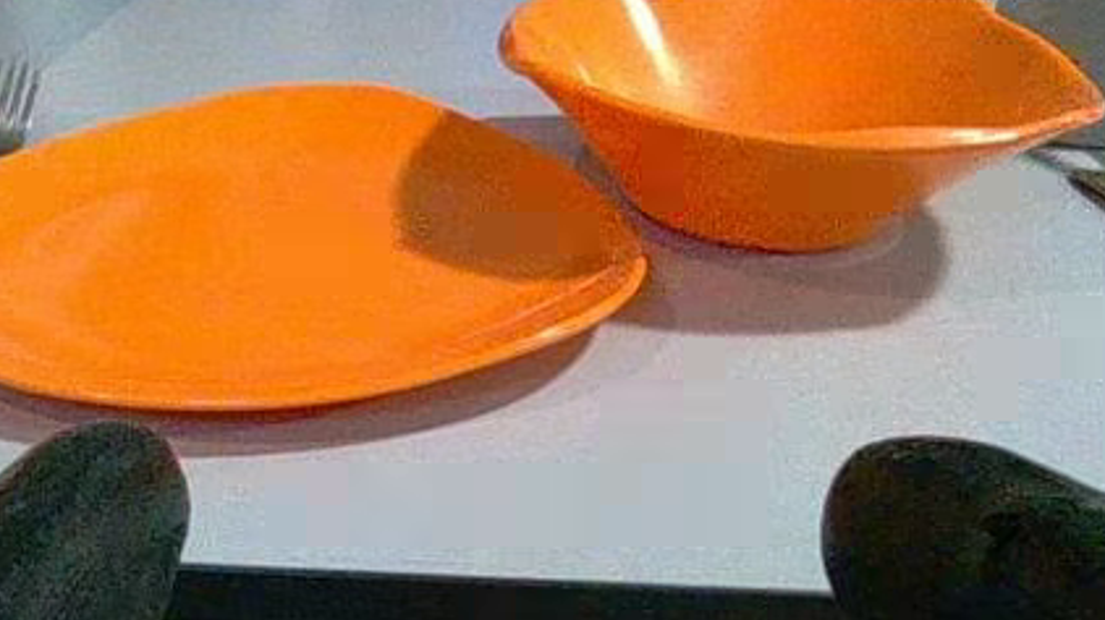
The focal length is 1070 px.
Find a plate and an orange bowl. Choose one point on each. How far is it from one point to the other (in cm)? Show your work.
Plate: pixel (284, 244), depth: about 32.8 cm
Orange bowl: pixel (684, 79), depth: about 40.4 cm
Difference in the image plane: about 16.0 cm
Depth difference = 40.4 - 32.8 = 7.6 cm
Straight-line distance = sqrt(difference in the image plane^2 + depth difference^2) = sqrt(16.0^2 + 7.6^2) = 17.7 cm
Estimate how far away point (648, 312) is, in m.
0.300
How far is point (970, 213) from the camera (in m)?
0.367
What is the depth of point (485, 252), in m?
0.320
